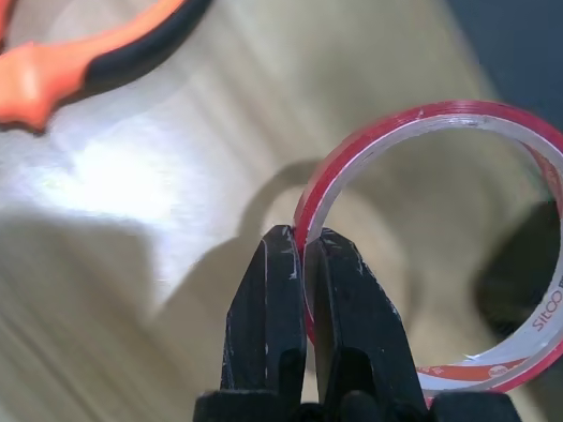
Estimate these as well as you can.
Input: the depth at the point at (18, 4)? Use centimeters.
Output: 13 cm
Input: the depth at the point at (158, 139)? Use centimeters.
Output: 14 cm
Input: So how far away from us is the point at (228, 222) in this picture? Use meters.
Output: 0.15 m
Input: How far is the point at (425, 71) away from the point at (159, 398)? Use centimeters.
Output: 17 cm
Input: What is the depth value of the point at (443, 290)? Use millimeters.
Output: 186 mm
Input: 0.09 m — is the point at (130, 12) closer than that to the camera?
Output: No
